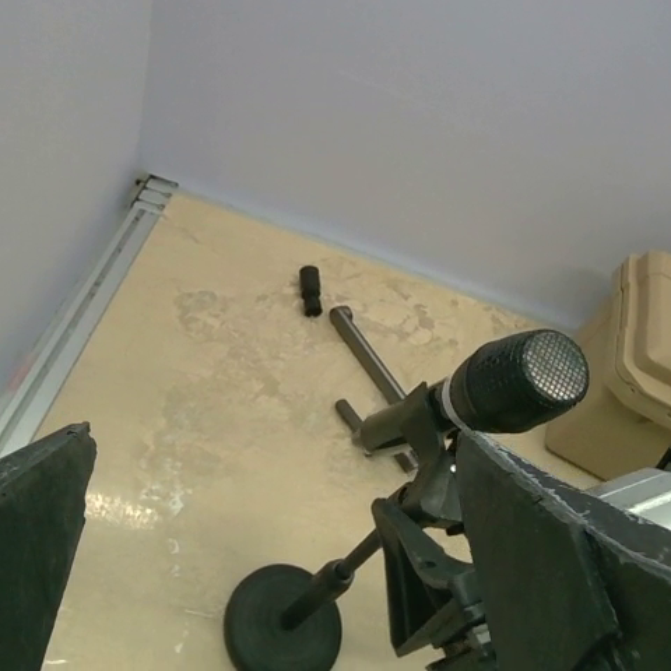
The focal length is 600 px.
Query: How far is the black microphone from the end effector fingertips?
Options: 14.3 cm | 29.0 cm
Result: 14.3 cm
